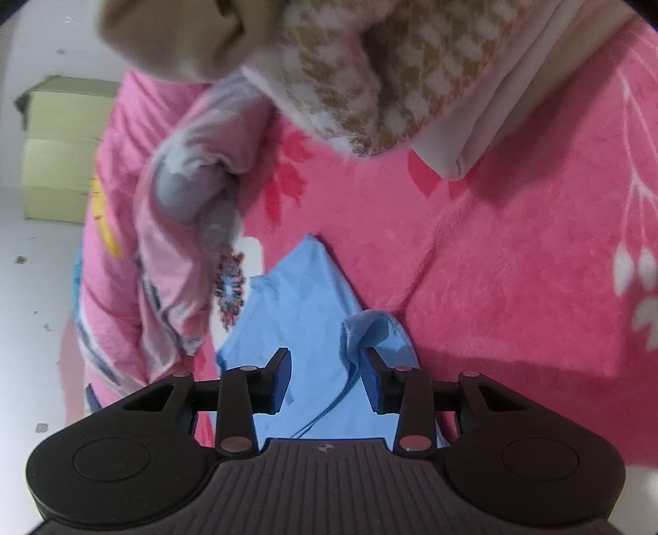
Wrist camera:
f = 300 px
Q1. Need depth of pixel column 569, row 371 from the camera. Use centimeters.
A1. 10.4 cm

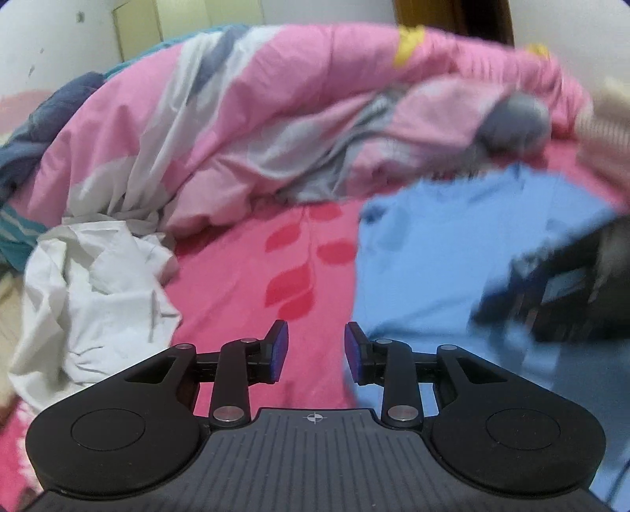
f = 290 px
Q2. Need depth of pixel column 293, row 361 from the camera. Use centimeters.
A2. 20.8 cm

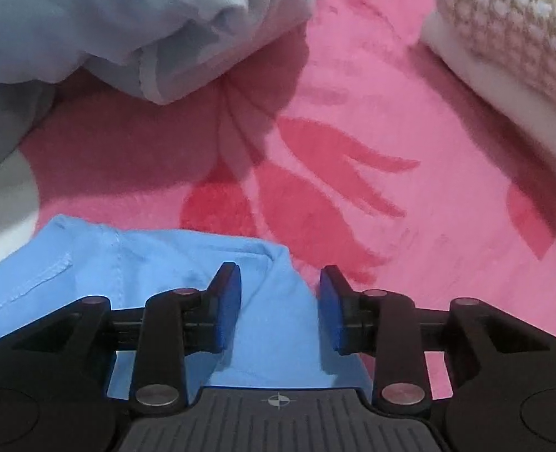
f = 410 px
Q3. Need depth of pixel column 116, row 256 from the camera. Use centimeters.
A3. 16.3 cm

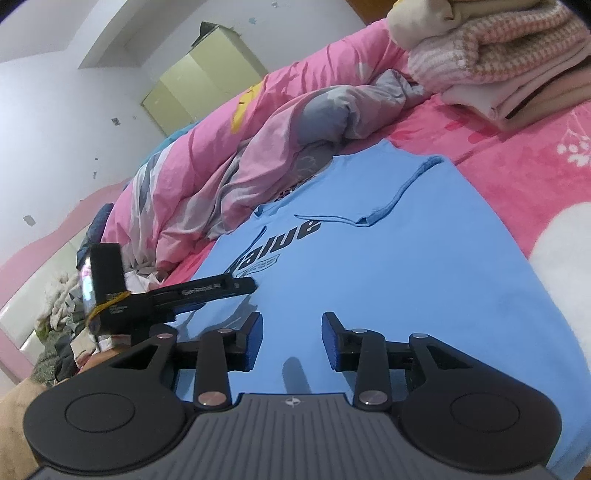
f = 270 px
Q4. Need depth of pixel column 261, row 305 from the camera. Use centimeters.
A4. 26.9 cm

